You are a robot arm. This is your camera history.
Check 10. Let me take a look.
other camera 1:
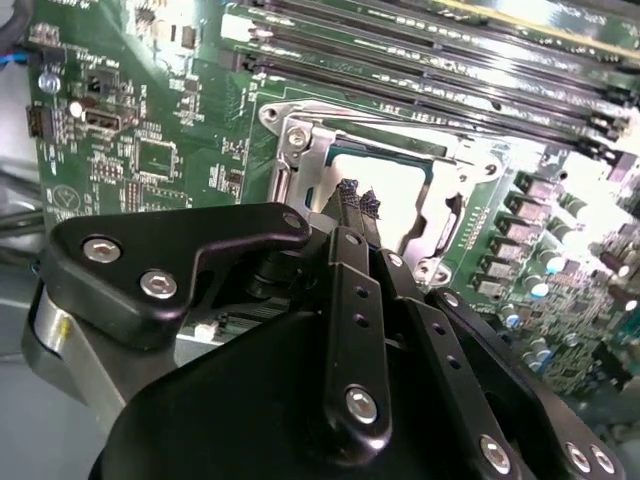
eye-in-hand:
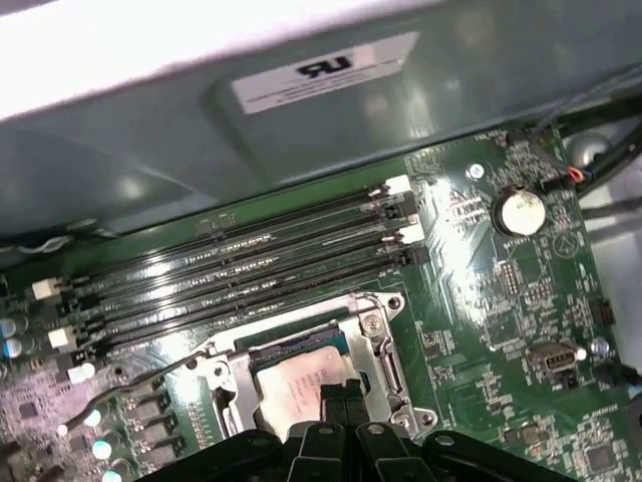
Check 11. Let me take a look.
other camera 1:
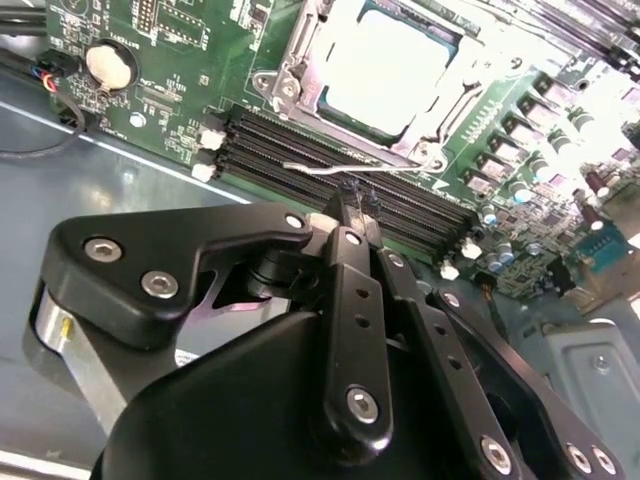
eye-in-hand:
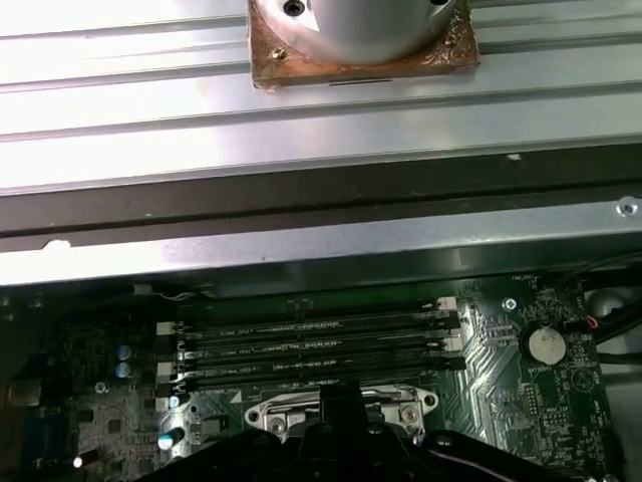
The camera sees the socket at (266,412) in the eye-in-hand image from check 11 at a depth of 20.9 centimeters.
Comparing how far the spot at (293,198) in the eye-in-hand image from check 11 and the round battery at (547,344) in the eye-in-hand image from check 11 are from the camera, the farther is the round battery at (547,344) in the eye-in-hand image from check 11.
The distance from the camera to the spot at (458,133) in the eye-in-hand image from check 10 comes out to 17.3 centimeters.
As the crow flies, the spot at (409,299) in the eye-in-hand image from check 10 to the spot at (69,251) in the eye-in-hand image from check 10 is 15.1 centimeters.
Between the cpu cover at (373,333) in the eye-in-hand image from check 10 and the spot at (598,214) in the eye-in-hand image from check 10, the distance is 13.2 centimeters.
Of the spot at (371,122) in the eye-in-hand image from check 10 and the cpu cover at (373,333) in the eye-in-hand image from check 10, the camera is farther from the cpu cover at (373,333) in the eye-in-hand image from check 10.
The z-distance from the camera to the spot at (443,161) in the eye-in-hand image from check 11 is 8.1 centimeters.
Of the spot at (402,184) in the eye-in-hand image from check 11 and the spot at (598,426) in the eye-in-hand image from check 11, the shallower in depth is the spot at (402,184) in the eye-in-hand image from check 11.
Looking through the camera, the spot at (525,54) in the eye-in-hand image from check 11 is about 27.9 centimeters away.
